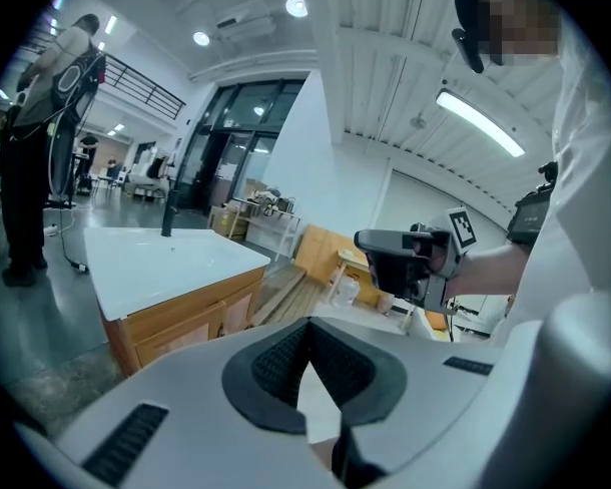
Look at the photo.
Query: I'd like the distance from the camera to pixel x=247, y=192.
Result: It's about 255.2 cm away.
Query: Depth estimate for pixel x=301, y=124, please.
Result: Close to 279.0 cm.
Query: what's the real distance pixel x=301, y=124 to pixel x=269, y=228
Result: 238.7 cm or so.
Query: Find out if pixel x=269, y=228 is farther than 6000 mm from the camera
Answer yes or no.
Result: no
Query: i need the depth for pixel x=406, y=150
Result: 244.6 cm or so.
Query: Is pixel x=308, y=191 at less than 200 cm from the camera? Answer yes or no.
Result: no
